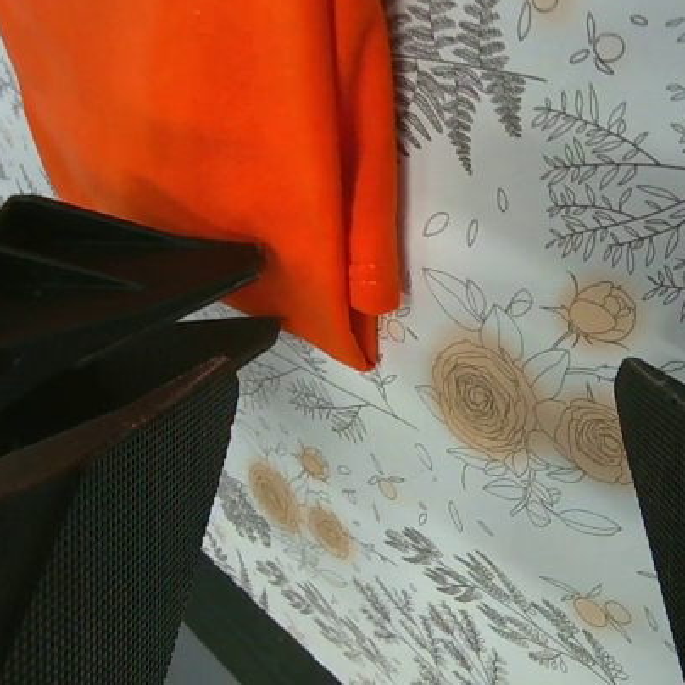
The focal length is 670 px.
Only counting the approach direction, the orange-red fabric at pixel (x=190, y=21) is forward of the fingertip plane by 4 inches.
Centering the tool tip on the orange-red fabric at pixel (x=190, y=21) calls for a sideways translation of 3 inches left.
